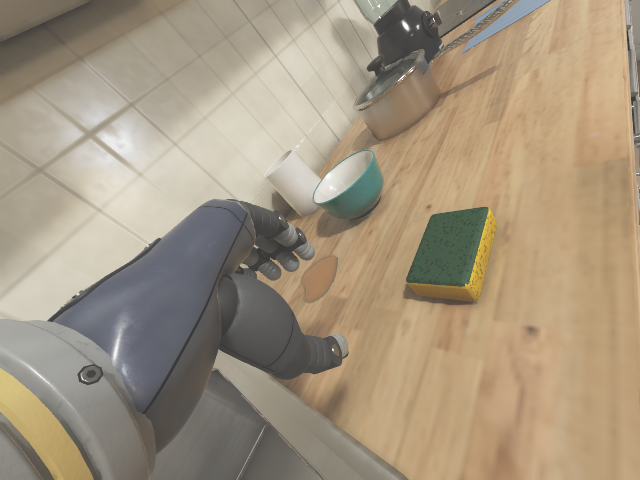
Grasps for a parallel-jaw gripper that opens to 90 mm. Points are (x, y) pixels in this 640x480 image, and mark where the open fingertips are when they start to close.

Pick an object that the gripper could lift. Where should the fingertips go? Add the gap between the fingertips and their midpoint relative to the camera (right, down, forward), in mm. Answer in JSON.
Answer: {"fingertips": [[407, 288], [502, 269]], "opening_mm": 88, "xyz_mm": [126, 39, 255]}

